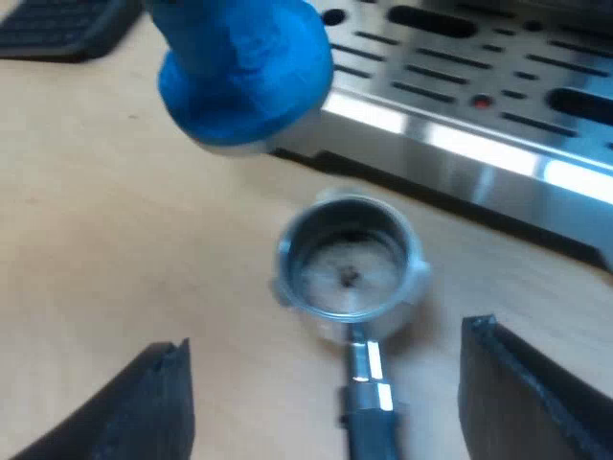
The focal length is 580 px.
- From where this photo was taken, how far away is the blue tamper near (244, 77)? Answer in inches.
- 5.9 in.
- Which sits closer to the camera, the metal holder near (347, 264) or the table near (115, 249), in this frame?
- The metal holder.
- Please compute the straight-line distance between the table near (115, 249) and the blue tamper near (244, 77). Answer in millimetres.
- 230 mm.
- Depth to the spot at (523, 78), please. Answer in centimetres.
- 30.1 cm.
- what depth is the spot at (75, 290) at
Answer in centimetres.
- 33.6 cm.
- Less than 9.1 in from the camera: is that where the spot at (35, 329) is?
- No.
